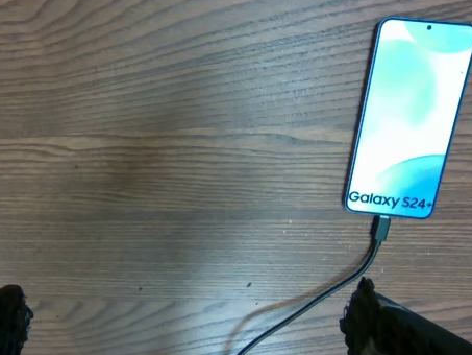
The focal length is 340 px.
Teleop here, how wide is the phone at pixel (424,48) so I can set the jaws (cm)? 7.5cm
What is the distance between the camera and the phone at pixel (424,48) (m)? 0.263m
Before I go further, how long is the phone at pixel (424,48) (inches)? 6.1in
